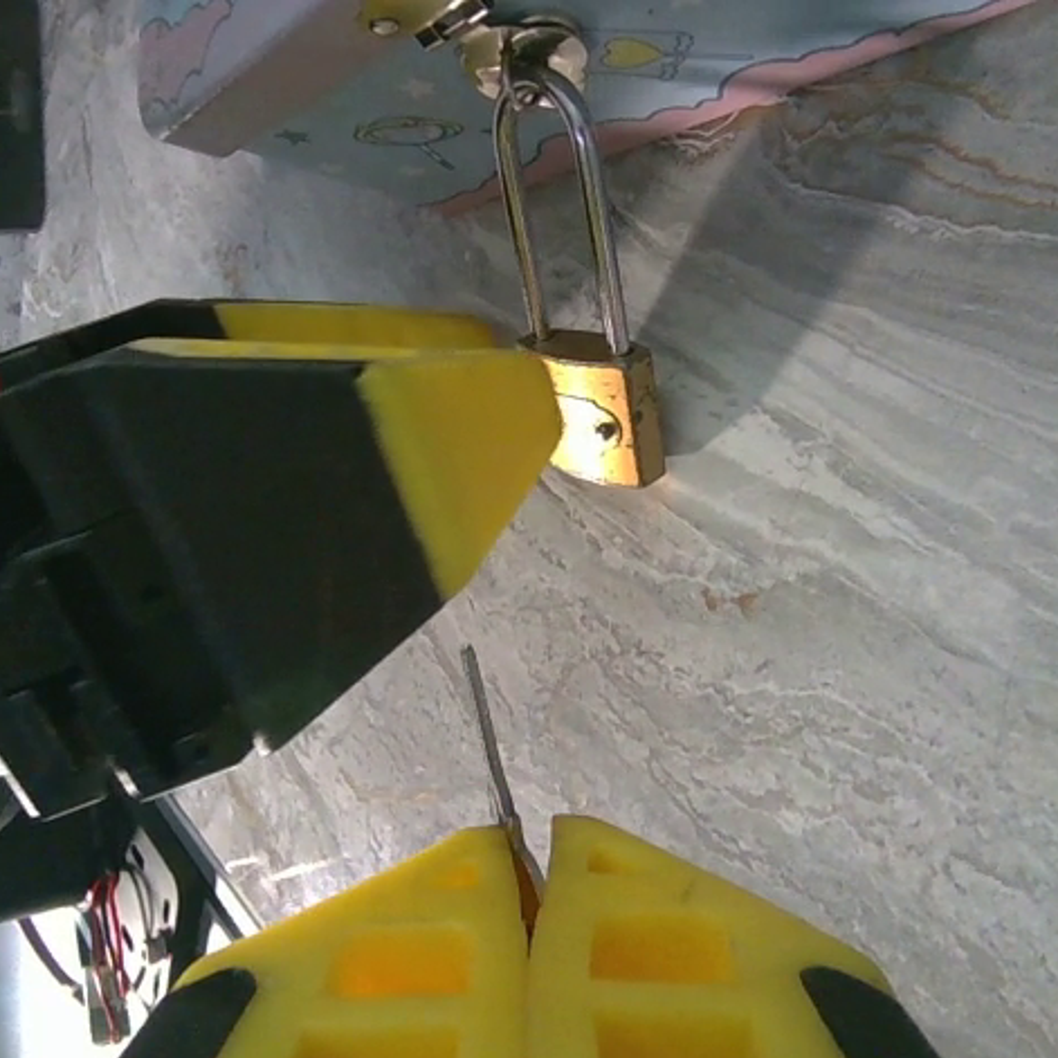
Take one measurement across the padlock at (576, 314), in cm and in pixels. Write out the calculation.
Real size ≈ 7.6 cm
Edge pixels: (510, 52), (619, 483)
Apparent size = √((619 - 510)² + (483 - 52)²) = 445 px
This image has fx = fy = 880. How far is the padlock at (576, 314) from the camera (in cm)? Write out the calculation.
Distance from the camera = focal length · real size / apparent size = 880 · 7.6 / 445 = 15.0 cm
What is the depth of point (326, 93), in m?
0.157
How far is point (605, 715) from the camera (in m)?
0.184
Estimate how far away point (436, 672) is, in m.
0.228
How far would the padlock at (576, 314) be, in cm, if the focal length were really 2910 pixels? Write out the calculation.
Distance from the camera = focal length · real size / apparent size = 2910 · 7.6 / 445 = 49.7 cm
